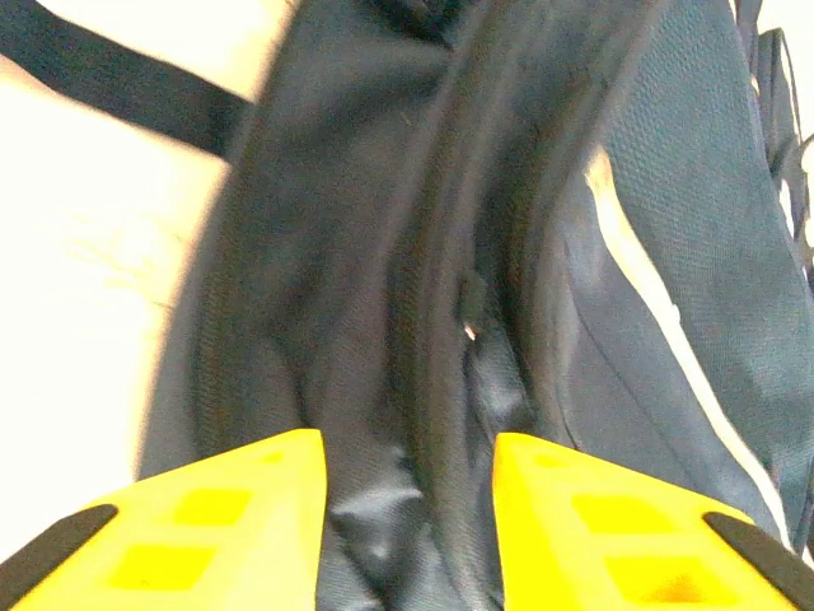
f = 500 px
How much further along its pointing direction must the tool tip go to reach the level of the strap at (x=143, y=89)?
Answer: 4.4 in.
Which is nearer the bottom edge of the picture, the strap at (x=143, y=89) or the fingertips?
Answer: The fingertips are closer to the bottom edge than the strap at (x=143, y=89).
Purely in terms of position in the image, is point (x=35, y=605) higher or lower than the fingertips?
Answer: In the image, point (x=35, y=605) appears lower than the fingertips.
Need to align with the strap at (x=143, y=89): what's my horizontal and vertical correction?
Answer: About 3.6 in to the left and 2.1 in up.
